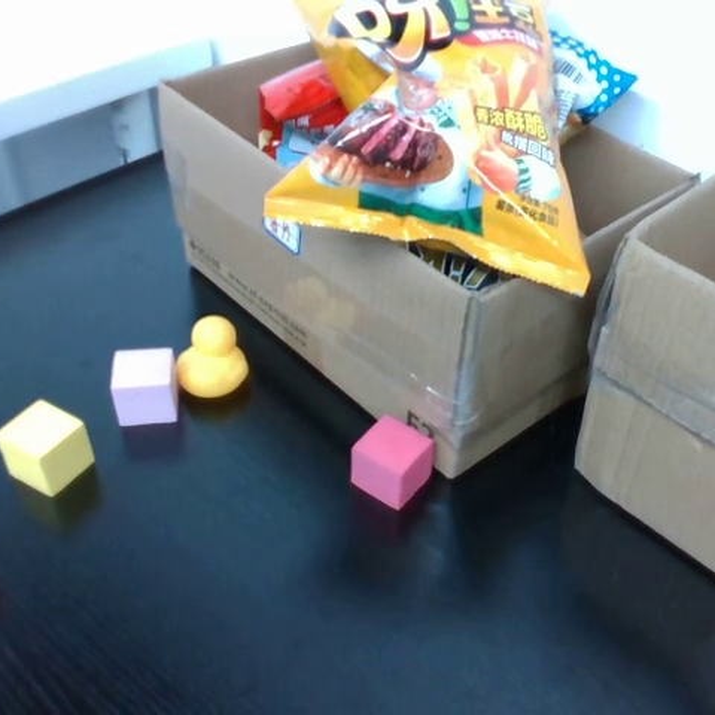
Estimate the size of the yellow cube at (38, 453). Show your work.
Actual span ≈ 5.4 cm
Edges: (11, 475), (81, 420)
Span in pixels = √((81 - 11)² + (475 - 420)²) = 89 px
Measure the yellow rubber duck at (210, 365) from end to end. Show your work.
Actual span ≈ 5.1 cm
Edges: (195, 323), (221, 395)
Span in pixels = √((221 - 195)² + (395 - 323)²) = 77 px
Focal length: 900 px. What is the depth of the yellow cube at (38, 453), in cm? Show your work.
Depth = focal length × actual span / span in pixels = 900 × 5.4 / 89 = 54.6 cm
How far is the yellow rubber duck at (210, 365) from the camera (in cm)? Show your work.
Depth = focal length × actual span / span in pixels = 900 × 5.1 / 77 = 59.6 cm
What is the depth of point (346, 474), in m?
0.58
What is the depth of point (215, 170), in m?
0.60
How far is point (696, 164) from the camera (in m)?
0.63
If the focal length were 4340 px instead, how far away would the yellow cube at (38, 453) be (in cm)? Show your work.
Depth = focal length × actual span / span in pixels = 4340 × 5.4 / 89 = 263.3 cm
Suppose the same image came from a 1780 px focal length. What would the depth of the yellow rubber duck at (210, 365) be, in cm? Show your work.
Depth = focal length × actual span / span in pixels = 1780 × 5.1 / 77 = 117.9 cm
